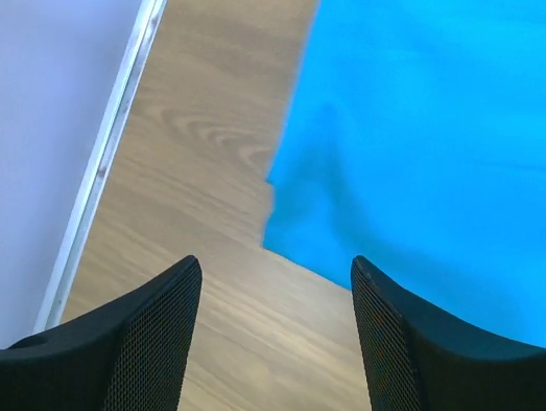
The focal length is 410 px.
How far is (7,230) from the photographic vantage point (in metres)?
0.313

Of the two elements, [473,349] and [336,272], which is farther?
[336,272]

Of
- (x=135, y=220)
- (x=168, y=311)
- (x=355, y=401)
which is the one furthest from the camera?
(x=135, y=220)

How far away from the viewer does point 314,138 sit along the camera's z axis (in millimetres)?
253

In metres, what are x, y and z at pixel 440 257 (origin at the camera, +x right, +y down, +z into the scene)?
(0.097, 0.030, 0.231)

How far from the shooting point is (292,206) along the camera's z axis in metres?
0.258

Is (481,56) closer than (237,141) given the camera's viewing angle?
Yes

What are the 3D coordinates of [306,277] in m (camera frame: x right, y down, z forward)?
(0.022, 0.047, 0.265)

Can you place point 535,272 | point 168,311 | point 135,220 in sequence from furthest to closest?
1. point 135,220
2. point 535,272
3. point 168,311

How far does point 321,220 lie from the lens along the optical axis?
252mm

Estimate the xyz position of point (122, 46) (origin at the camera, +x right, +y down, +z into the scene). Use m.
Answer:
(-0.113, -0.119, 0.314)

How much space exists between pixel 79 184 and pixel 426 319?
32.0 centimetres

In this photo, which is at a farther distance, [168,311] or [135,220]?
[135,220]

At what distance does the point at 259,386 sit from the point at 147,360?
0.689ft

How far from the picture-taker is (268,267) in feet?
0.897

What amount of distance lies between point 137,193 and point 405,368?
260 mm

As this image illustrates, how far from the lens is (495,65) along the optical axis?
21.8 centimetres

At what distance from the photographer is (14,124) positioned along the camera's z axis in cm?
28.1

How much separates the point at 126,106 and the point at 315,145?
5.63 inches

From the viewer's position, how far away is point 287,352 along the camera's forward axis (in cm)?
27.4

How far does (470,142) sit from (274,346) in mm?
179

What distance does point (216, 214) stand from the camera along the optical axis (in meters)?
0.282

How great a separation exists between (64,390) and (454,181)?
0.218m
